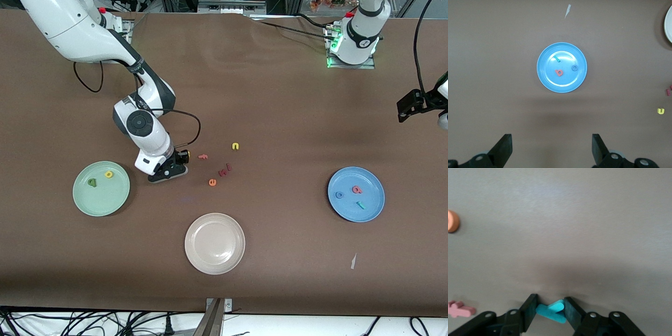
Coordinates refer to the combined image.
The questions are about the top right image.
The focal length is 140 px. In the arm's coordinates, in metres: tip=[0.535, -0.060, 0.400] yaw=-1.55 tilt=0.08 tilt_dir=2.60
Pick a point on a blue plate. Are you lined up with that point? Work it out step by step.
Blue plate: at (549, 75)
Where the gripper would land: (562, 85)
Error right in the image ≈ -0.051 m
Error up in the image ≈ 0.043 m
Image right, in the arm's axes = (cos(yaw), sin(yaw)) = (cos(-1.55), sin(-1.55)) = (0.021, -1.000)
Image up, in the arm's axes = (-sin(yaw), cos(yaw)) = (1.000, 0.021)
Move = error right · image right + error up · image up = -0.051 · (0.021, -1.000) + 0.043 · (1.000, 0.021) = (0.042, 0.052) m
New position = tip + move = (0.535, -0.060) + (0.042, 0.052) = (0.577, -0.008) m
Length of the move = √(0.042² + 0.052²) = 0.067 m
Lined up (within 0.02 m)? 0.067 ≥ 0.02, so no
